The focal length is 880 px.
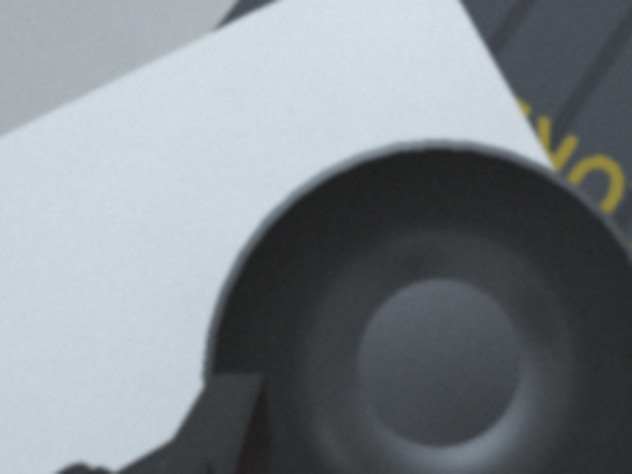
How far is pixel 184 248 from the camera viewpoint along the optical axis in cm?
37.5

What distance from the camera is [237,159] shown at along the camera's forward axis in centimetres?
37.5

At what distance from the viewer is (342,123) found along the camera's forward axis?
37.0 centimetres

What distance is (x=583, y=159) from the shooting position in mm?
353
